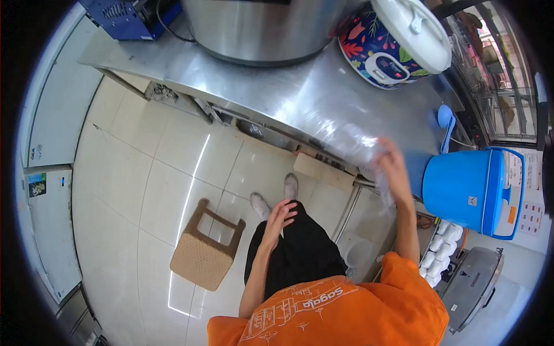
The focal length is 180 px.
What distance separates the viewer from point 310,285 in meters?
0.302

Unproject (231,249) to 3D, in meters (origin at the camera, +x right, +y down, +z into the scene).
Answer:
(-0.290, 0.387, 0.813)

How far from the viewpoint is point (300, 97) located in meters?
0.379

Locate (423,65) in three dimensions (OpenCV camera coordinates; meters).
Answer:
(0.286, -0.229, 0.236)

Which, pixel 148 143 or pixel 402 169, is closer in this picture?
pixel 402 169

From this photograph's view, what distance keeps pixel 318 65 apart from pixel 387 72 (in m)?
0.175

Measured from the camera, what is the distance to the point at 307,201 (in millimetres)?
1271

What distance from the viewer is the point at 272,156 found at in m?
1.278

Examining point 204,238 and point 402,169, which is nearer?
point 402,169

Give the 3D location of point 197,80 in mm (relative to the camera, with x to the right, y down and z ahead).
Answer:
(-199, -206, 311)

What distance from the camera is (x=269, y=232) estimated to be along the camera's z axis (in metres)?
0.419

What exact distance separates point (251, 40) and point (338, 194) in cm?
110.6

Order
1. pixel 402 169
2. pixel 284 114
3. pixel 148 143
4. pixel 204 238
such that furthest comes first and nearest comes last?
pixel 148 143, pixel 204 238, pixel 284 114, pixel 402 169

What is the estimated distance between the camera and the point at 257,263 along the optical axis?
38.5 cm

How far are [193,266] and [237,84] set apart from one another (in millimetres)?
838

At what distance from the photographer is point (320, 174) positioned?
91.7 cm

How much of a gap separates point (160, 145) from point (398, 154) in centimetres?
140.2

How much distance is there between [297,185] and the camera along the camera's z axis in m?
1.225

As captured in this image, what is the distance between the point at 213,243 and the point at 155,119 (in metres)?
0.946

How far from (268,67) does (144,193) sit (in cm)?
131.0

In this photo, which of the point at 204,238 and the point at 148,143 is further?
the point at 148,143

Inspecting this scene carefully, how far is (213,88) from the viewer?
1.054ft

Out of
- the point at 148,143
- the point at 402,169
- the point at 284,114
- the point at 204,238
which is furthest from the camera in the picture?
the point at 148,143
